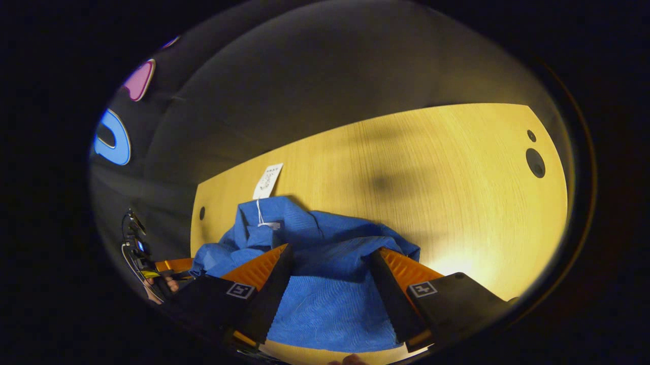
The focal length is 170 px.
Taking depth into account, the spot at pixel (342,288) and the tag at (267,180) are 0.253 meters apart.
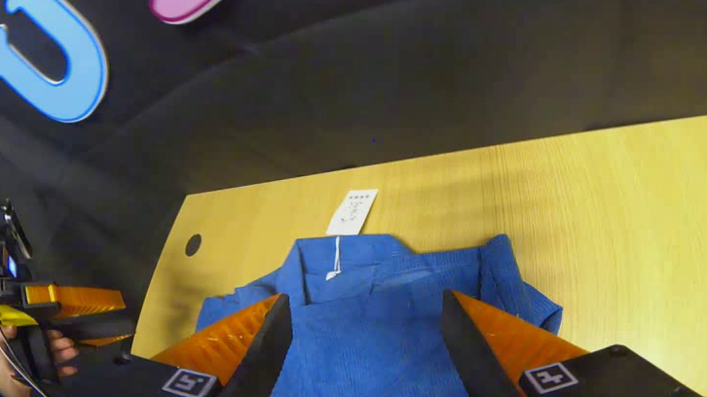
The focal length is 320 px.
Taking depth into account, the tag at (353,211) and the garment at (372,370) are 0.227 meters apart.
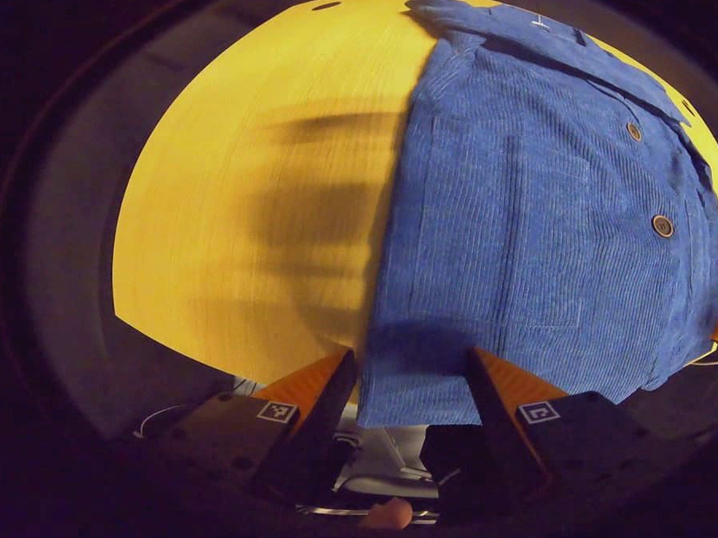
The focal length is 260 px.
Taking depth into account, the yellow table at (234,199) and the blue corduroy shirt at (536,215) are 0.201 meters apart.
